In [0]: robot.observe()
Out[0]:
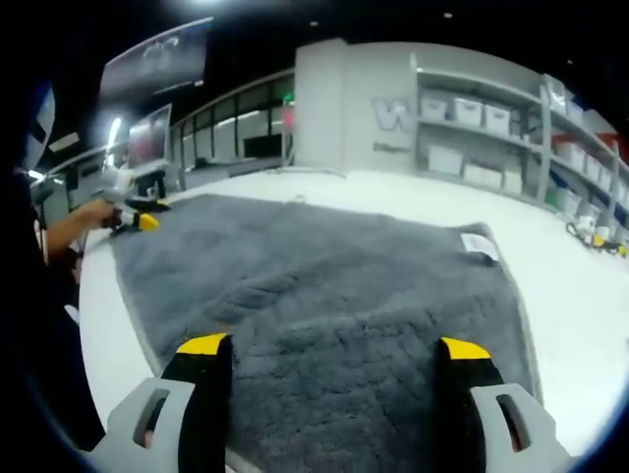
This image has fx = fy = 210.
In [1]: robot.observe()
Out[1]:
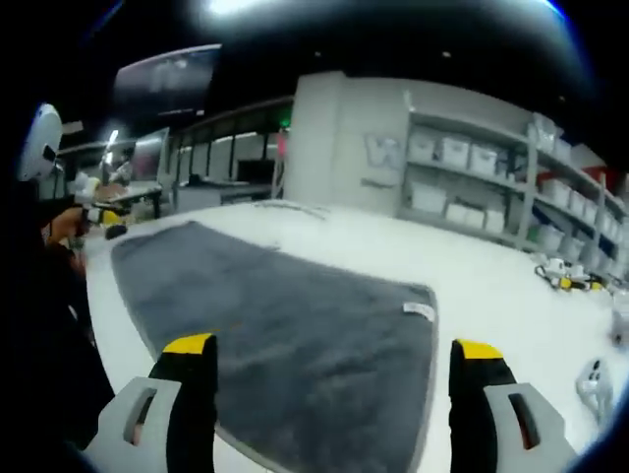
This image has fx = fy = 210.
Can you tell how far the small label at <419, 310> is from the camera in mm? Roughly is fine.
274 millimeters

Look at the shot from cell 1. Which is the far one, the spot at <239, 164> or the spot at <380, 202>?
the spot at <239, 164>

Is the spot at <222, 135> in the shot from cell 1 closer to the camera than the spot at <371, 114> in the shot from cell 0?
nope

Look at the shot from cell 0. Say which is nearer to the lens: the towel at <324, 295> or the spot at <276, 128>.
the towel at <324, 295>

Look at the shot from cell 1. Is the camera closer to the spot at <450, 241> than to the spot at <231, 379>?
nope

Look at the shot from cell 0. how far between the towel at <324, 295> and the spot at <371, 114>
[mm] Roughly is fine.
2827 millimeters

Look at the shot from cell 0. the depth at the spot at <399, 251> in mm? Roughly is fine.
218 millimeters

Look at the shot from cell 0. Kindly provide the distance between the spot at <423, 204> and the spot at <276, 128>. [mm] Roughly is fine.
3903 millimeters

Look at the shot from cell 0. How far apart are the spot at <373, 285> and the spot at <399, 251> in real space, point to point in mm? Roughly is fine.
66 millimeters

